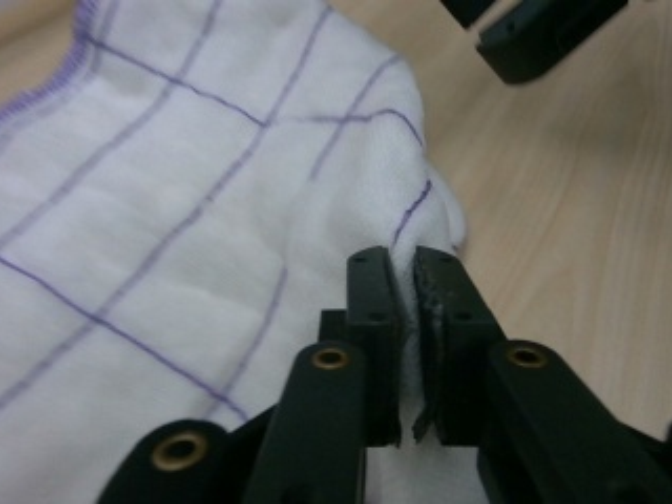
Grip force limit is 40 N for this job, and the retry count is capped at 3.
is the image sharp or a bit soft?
a bit soft and grainy
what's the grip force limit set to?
40 N
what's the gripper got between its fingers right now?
It's pinching a fold of white cloth with purple lines.
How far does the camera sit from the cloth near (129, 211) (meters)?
0.158
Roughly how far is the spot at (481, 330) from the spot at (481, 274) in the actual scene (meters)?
0.080
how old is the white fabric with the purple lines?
can't tell from the photo
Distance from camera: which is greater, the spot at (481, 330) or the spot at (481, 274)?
spot at (481, 274)
